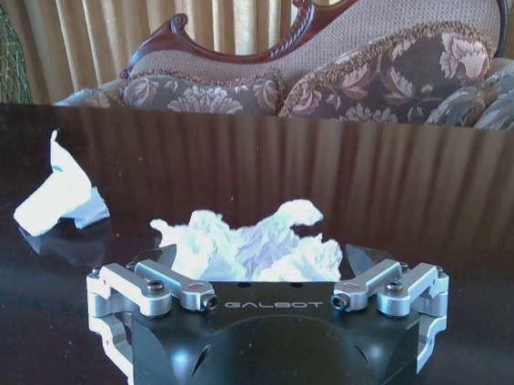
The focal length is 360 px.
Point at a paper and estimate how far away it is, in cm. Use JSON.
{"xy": [67, 194], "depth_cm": 27.0}
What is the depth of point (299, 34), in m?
1.58
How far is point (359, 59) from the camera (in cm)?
131.6
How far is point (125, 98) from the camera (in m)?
1.57
